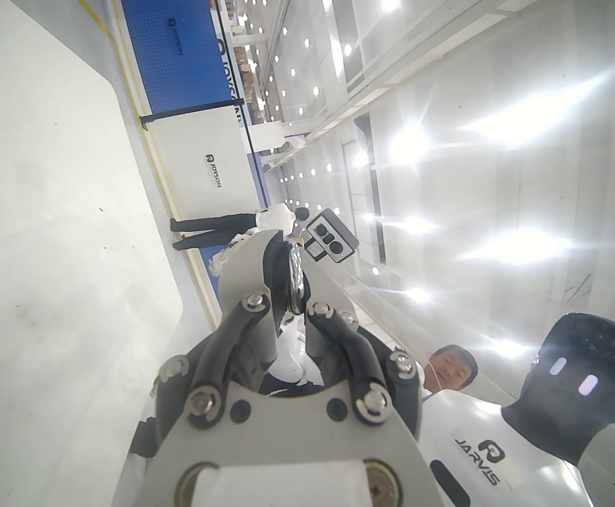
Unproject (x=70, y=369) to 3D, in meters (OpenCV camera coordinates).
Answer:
(-0.254, 0.129, 0.237)

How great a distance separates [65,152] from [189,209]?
2.794 metres

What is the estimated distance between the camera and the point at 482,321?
2885 millimetres

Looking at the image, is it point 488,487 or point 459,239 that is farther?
point 459,239

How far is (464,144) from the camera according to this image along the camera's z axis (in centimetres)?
255.5

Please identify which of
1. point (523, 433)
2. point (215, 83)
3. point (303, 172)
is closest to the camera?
point (523, 433)

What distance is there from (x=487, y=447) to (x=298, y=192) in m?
7.209

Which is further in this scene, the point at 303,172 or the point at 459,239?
the point at 303,172

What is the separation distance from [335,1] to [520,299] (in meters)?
5.434

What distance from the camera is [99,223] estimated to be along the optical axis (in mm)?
358

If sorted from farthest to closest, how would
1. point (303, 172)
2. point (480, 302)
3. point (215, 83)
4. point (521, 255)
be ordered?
point (303, 172) → point (480, 302) → point (215, 83) → point (521, 255)

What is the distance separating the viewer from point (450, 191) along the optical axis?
9.453 feet

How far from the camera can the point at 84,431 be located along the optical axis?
23.0 centimetres

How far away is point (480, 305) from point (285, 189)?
5691 mm

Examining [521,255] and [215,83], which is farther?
[215,83]

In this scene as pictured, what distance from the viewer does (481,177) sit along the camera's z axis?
247.0 cm

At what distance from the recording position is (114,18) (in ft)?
7.032

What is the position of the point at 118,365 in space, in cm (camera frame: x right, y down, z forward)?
(-26.5, 16.6, 32.4)

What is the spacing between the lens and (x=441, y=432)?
0.356 metres

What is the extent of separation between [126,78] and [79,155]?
302.2cm

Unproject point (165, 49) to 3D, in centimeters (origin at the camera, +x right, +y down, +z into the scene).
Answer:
(-144.8, -222.2, 233.6)

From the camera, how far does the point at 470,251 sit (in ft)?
9.308

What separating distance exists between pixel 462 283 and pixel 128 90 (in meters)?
4.661
